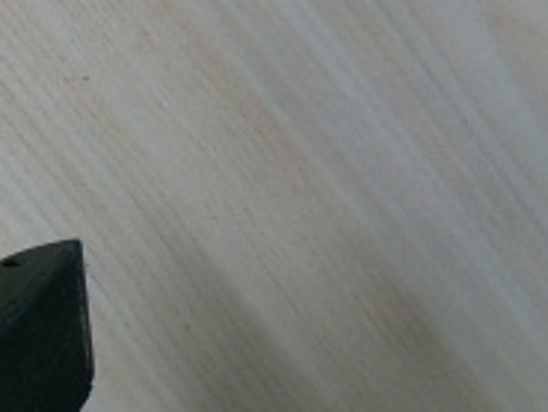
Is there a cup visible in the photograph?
No, there is no cup visible in the photograph.
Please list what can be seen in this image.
A light wood-grain surface and a dark piece that is probably part of the gripper can be seen.
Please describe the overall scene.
The image shows a close, slightly blurred view of a pale surface with a wood-grain pattern running diagonally. A dark part, probably belonging to the gripper, enters the frame at the lower left. The rest of the surface appears clear of objects.
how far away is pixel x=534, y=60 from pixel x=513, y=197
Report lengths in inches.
roughly 1.2 inches
